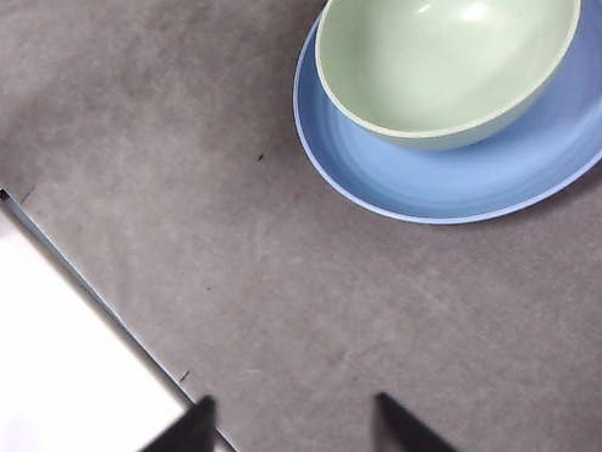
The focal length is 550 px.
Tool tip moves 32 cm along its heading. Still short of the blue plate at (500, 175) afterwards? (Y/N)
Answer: N.
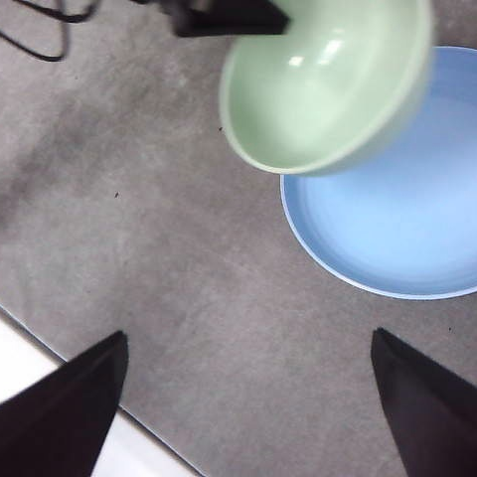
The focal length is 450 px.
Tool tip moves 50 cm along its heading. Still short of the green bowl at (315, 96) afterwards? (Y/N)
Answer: N.
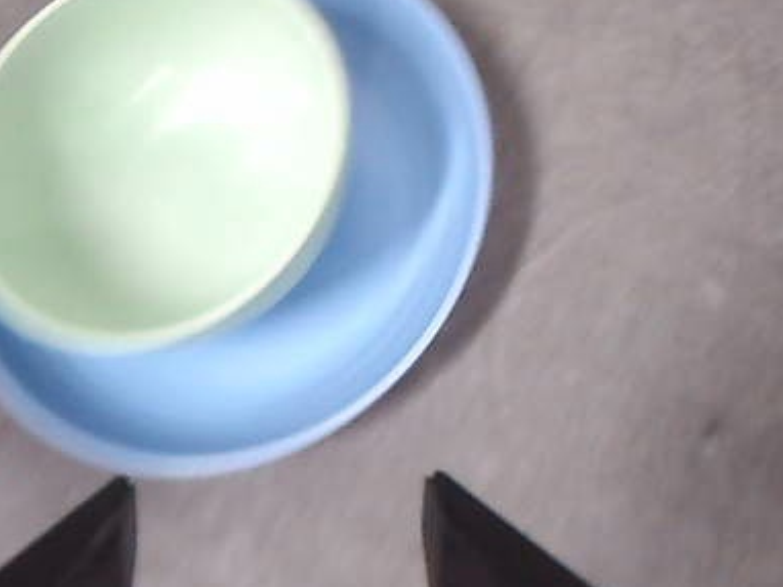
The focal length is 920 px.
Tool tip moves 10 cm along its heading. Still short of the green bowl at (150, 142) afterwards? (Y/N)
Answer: Y.
